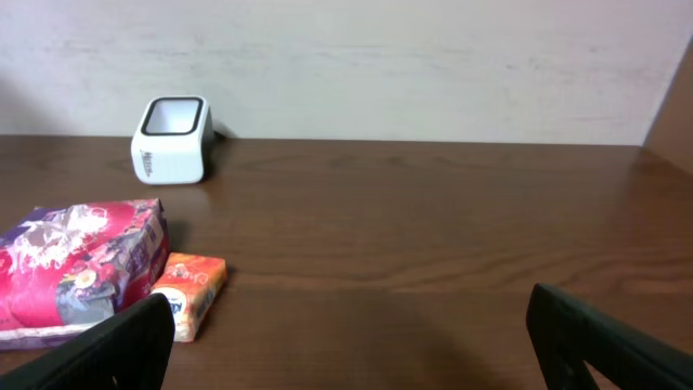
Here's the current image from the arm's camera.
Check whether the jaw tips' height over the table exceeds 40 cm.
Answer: Nope
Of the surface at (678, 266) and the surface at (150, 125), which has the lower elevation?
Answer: The surface at (678, 266)
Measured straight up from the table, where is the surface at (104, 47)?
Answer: 14.4 cm
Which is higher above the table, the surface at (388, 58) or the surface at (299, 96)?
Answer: The surface at (388, 58)
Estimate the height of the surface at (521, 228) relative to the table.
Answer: 0.0 cm
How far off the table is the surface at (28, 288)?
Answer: 5.2 cm
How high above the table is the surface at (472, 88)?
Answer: 9.1 cm
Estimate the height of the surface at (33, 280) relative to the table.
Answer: 5.5 cm
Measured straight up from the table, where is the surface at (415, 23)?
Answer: 18.3 cm
